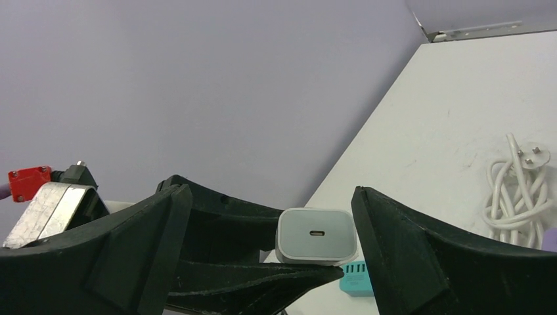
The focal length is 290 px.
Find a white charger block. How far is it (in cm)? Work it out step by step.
Pixel: (316, 231)
Edges: (315, 263), (318, 208)
Span in pixels = √((318 − 315)² + (263 − 208)²) = 55 px
Real span ≈ 2.9 cm
Distance from the camera = focal length × real span / span in pixels = 290 × 2.9 / 55 = 15.3 cm
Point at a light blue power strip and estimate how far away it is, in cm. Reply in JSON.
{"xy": [355, 281], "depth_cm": 46.9}
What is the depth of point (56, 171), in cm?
16.0
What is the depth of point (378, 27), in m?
0.686
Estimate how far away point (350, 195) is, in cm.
62.4
